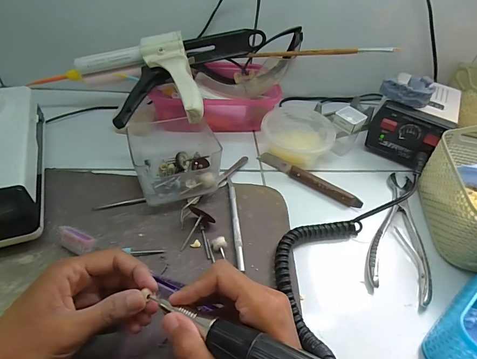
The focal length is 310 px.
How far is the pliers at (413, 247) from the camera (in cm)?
37.9
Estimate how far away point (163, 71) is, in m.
0.376
